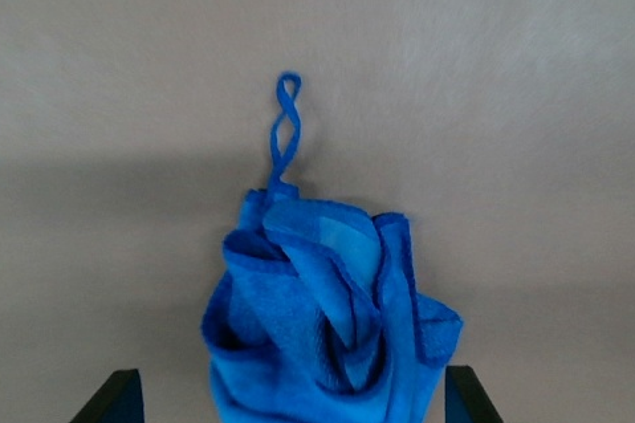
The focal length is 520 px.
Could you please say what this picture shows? A crumpled blue cloth with a twisted hanging loop lies on a plain grayish-brown surface, with two dark gripper tips at the bottom of the view.
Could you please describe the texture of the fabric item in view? It looks soft and slightly fuzzy, with many folds and creases.
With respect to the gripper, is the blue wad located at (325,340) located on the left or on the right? right
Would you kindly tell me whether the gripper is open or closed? It is open.
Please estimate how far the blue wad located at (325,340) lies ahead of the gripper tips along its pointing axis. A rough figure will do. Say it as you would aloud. two inches
